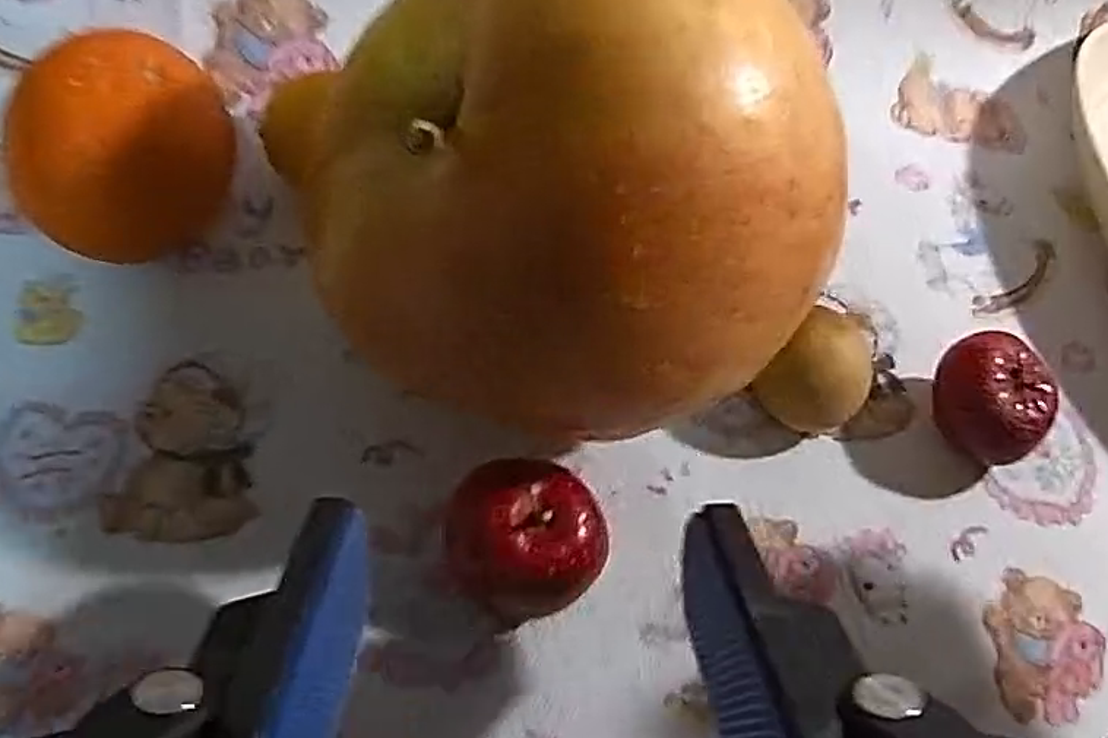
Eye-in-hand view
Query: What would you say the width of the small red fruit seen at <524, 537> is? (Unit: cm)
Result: approx. 2.6 centimeters
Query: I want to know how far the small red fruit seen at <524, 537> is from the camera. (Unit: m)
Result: approx. 0.133 meters
